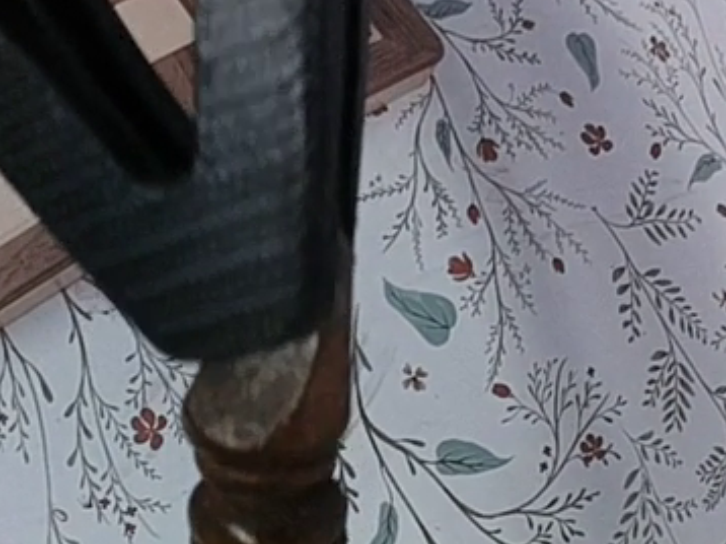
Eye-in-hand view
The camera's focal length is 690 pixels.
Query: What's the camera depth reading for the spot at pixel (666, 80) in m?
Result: 0.338 m
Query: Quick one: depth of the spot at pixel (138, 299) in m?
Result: 0.054 m
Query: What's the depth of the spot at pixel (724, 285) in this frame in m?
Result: 0.319 m
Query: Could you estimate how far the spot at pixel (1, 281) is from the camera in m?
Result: 0.210 m
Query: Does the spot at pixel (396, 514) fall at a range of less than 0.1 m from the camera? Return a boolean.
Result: False
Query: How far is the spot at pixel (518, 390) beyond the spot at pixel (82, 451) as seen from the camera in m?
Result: 0.048 m
